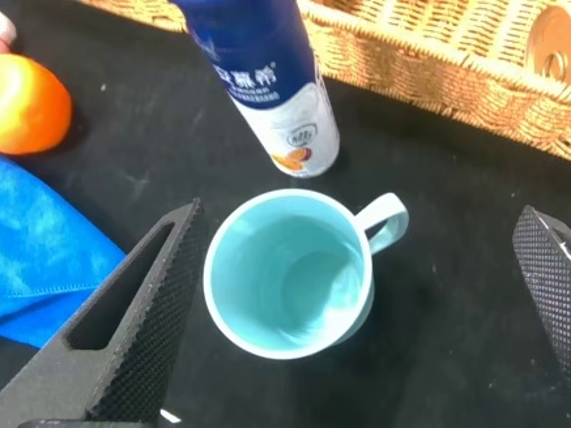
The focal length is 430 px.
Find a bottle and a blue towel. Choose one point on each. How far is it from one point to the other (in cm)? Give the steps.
Bottle: at (248, 31), depth ≈ 15.8 cm
Blue towel: at (13, 259), depth ≈ 28.9 cm
Gap in the image plane ≈ 20.8 cm
Depth gap = 28.9 − 15.8 = 13.1 cm
Straight-line distance = √(gap in the image plane² + depth gap²) = √(20.8² + 13.1²) = 24.6 cm
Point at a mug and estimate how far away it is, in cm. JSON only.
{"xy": [289, 287], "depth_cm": 28.4}
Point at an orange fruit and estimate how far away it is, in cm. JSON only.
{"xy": [13, 98], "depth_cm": 29.6}
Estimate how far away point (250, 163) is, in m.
0.312
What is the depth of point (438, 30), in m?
0.312
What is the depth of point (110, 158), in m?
0.330
